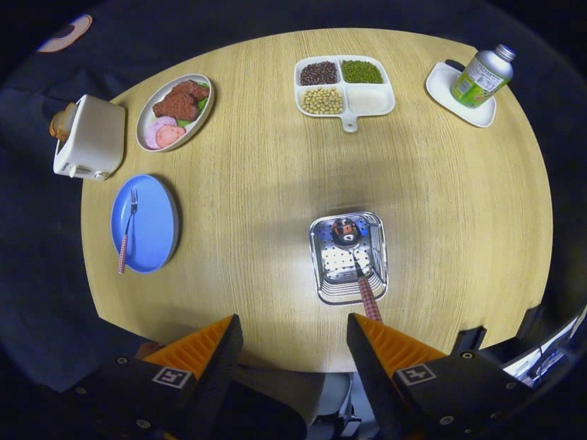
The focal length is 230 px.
Query: Checking: how far is the white divided tray at (345, 86) from my camera right now in centimeters?
Result: 30.2 cm
Query: If I'm looking through this camera, how far away is the round wooden table at (275, 175) in centimeters?
Result: 33.7 cm
Query: Tell me the distance from the viewpoint to the small white dish at (445, 86). In centimeters, please.
Result: 26.6 cm
Query: Not the pixel distance, the real one: how far is the white divided tray at (345, 86) from the small white dish at (445, 86) in centimeters?
Result: 18.3 cm
Query: What's farther from the viewpoint: the surface at (406, 280) or the blue plate at (146, 222)?
Result: The blue plate at (146, 222)
